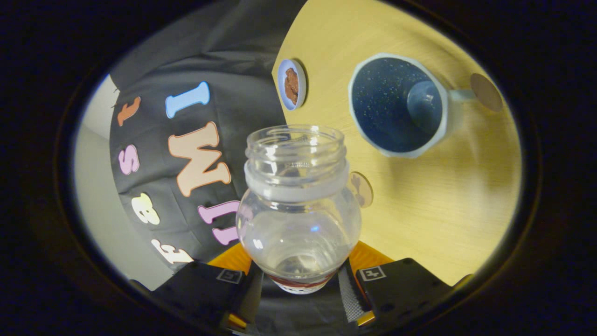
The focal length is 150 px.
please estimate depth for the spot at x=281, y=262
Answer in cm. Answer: About 7.0 centimeters.
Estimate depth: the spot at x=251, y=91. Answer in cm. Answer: About 64.3 centimeters.
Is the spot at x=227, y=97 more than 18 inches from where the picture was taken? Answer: Yes.
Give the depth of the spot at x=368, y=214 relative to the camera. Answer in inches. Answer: About 14.5 inches.
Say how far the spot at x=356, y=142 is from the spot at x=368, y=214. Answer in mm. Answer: About 219 millimeters.
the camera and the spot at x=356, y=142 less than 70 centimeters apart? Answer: Yes.
